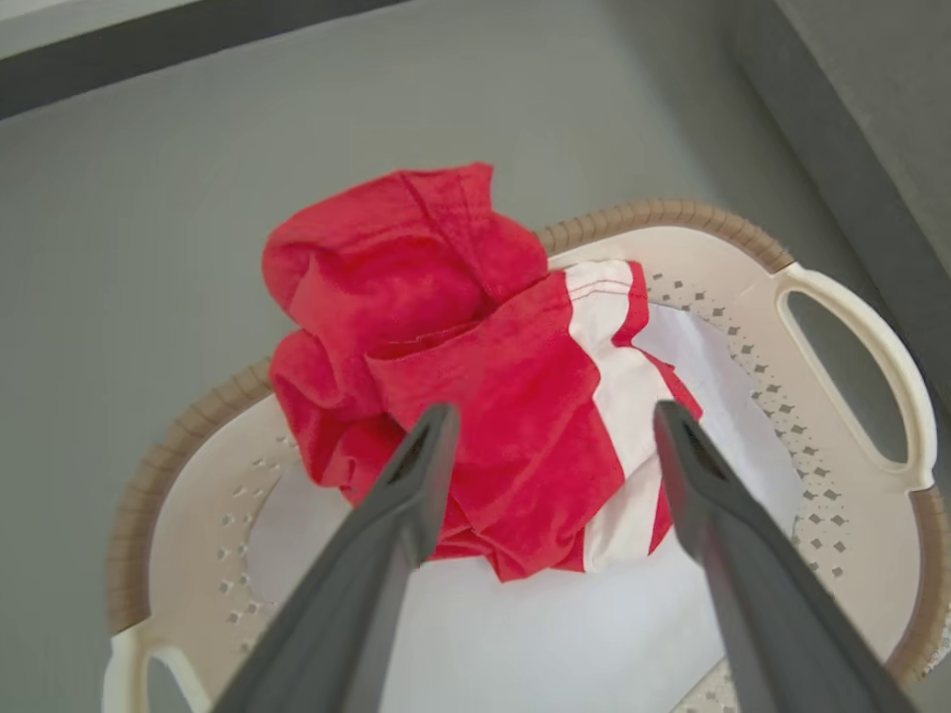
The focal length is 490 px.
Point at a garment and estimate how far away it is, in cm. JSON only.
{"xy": [439, 318], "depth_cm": 17.7}
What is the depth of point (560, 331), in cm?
21.9
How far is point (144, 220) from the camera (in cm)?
31.3
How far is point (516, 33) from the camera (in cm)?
39.7
